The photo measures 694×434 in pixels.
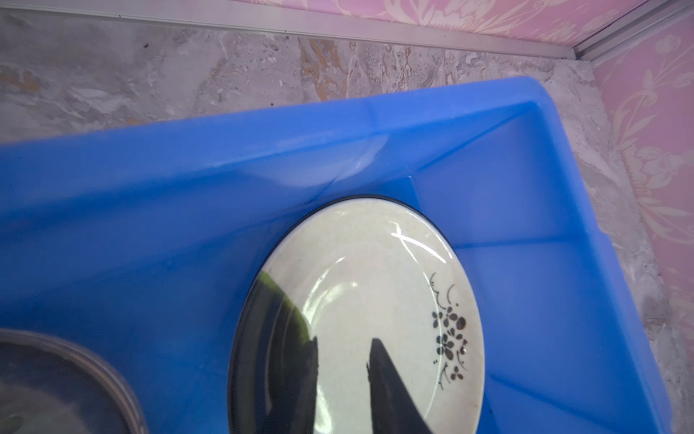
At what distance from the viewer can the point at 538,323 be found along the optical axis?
138 mm

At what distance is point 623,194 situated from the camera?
358 millimetres

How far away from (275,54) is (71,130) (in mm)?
121

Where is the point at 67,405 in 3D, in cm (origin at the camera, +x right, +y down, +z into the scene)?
(-9.4, 6.1, 8.2)

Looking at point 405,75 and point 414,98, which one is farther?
point 405,75

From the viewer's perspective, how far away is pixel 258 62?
16.5 centimetres

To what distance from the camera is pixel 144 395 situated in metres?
0.11

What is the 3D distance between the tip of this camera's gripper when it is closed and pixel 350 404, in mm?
58

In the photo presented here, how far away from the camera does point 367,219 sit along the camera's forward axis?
0.468ft

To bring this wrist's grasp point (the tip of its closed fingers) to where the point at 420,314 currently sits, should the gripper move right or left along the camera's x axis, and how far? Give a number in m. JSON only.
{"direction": "right", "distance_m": 0.051}

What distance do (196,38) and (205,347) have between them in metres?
0.17

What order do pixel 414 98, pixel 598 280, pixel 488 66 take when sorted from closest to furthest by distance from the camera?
pixel 414 98, pixel 598 280, pixel 488 66

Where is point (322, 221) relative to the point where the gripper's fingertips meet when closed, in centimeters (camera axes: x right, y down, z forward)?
(-1.0, -4.7, 3.3)

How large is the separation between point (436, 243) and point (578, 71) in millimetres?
415

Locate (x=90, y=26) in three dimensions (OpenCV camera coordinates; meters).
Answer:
(-0.137, -0.094, 0.131)

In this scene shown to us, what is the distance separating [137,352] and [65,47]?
0.15 m

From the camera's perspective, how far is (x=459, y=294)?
164 millimetres

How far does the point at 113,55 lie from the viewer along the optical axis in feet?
0.44

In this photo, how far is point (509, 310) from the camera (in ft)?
0.49

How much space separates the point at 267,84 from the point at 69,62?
0.10 meters

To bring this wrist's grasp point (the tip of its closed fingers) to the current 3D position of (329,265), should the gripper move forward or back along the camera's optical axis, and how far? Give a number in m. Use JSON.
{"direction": "forward", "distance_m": 0.042}

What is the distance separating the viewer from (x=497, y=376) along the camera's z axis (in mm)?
172

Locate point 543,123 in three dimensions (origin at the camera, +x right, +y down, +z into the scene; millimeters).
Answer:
(93, -39, 113)

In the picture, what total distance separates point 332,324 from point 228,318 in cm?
5.5

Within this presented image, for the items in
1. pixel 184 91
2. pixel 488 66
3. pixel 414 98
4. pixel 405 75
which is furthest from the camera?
pixel 488 66

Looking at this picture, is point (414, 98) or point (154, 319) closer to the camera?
point (414, 98)

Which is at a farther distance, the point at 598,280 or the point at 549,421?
the point at 549,421
